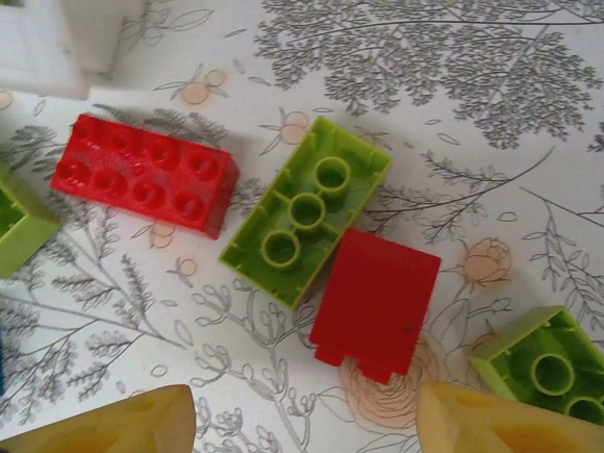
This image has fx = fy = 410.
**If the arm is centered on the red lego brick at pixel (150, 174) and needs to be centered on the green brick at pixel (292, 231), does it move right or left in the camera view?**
right

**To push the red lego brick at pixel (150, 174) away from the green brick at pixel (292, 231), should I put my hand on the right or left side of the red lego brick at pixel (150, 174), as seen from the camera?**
right

